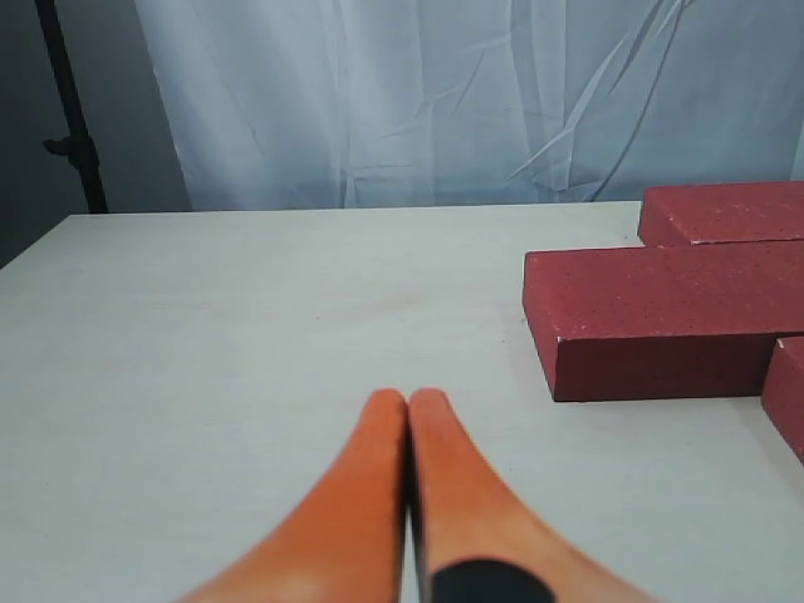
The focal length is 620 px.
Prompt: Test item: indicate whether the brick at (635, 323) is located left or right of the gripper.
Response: right

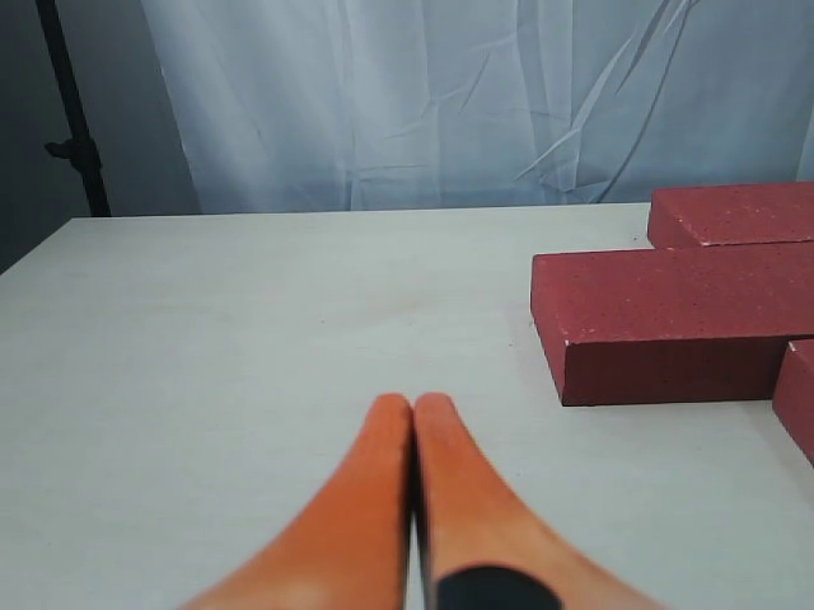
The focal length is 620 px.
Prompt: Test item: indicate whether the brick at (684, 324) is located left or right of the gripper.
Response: right

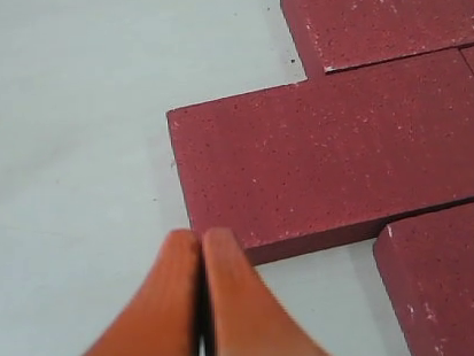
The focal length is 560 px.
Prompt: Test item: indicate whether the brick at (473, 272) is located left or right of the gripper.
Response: right

